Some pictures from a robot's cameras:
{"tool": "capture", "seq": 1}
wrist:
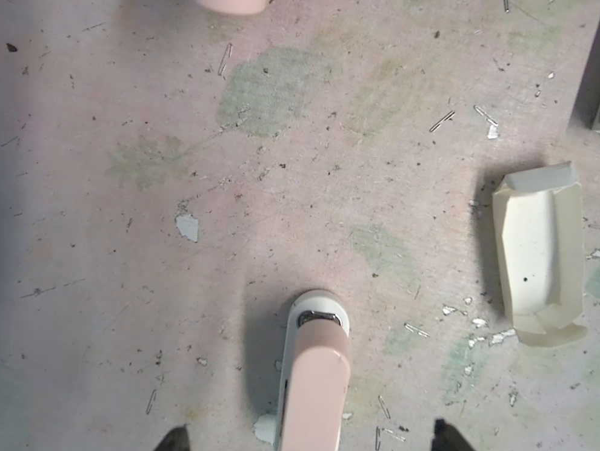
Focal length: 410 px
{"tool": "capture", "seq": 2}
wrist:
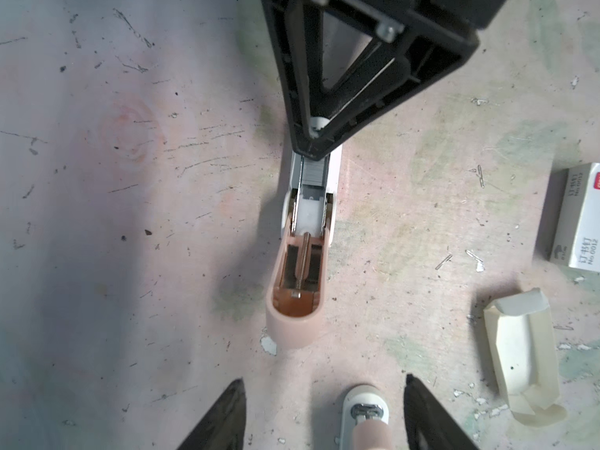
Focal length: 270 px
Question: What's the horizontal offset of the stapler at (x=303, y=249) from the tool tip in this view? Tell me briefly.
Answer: Approximately 0.4 inches left.

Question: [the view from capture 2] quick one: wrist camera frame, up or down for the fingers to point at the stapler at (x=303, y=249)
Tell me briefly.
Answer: The gripper should go up.

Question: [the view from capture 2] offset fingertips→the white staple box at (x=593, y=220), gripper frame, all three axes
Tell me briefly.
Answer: Move 5.9 inches right, 1.2 inches up and 2.8 inches forward.

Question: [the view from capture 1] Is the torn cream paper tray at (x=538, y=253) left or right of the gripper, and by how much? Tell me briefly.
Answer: Looks like 4.1 inches right.

